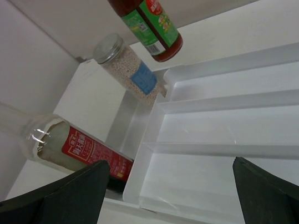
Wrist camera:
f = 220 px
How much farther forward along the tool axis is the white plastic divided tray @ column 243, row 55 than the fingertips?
24 cm forward.
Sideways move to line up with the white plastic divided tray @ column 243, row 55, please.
Around 11 cm to the right.
